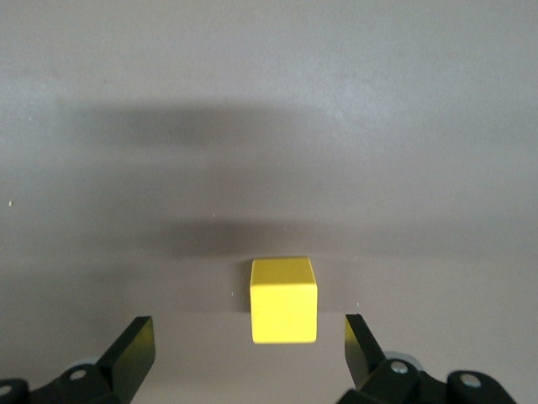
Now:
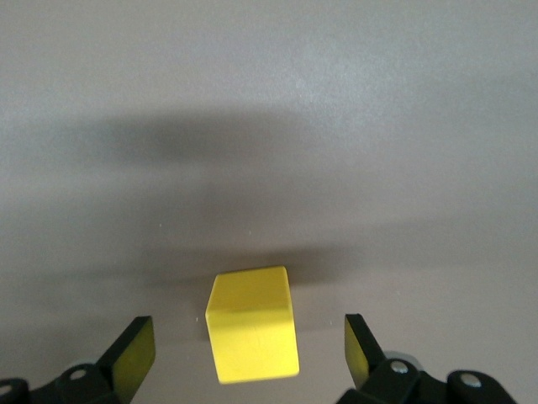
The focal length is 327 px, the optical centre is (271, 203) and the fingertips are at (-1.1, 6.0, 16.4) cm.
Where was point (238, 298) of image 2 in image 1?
[273, 278]
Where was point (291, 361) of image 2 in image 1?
[310, 331]
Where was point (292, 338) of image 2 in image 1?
[314, 313]
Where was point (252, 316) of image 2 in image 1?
[285, 293]
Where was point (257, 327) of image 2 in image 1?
[287, 302]
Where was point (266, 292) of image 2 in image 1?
[295, 276]
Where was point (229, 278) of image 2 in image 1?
[264, 262]
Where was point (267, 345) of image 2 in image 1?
[293, 317]
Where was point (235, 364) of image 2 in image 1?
[268, 329]
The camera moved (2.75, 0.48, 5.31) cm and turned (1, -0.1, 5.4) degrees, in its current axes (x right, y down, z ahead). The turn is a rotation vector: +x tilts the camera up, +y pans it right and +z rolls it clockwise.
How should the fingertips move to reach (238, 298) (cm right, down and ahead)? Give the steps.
In image 1: (273, 278)
Lens distortion: small
With the camera's turn undone = (273, 278) rotated by (-1, 0.1, -5.4) degrees = (281, 283)
Shift in x = 281 - 238 = 43 px
Pixels from centre = 281 - 271 = 10 px
Depth = (focal length * move right - pixels from centre * move ahead) / shift = (327 * 2.75 - 10 * 5.31) / 43 = (899.25 - 53.1) / 43 = 846.15 / 43 = 19.7 cm
Right of the camera = (x - centre x) * depth / focal length = (238 - 271) * 19.7 / 327 = -2.0 cm
Down from the camera = (y - centre y) * depth / focal length = (298 - 203) * 19.7 / 327 = 5.7 cm
Offset = (right, down, depth) - fingertips = (-2.0, 5.7, 19.7) - (-1.1, 6.0, 16.4) = (-0.9, -0.3, 3.3) cm
Between the fingers? no
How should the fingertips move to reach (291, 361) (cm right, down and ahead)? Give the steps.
In image 1: (310, 331)
Lens distortion: small
With the camera's turn undone = (310, 331) rotated by (-1, 0.1, -5.4) degrees = (323, 333)
Shift in x = 323 - 291 = 32 px
Pixels from centre = 323 - 271 = 52 px
Depth = (focal length * move right - pixels from centre * move ahead) / shift = (327 * 2.75 - 52 * 5.31) / 32 = (899.25 - 276.12) / 32 = 623.13 / 32 = 19.5 cm
Right of the camera = (x - centre x) * depth / focal length = (291 - 271) * 19.5 / 327 = 1.2 cm
Down from the camera = (y - centre y) * depth / focal length = (361 - 203) * 19.5 / 327 = 9.4 cm
Offset = (right, down, depth) - fingertips = (1.2, 9.4, 19.5) - (-1.1, 6.0, 16.4) = (2.3, 3.4, 3.1) cm
Between the fingers? no
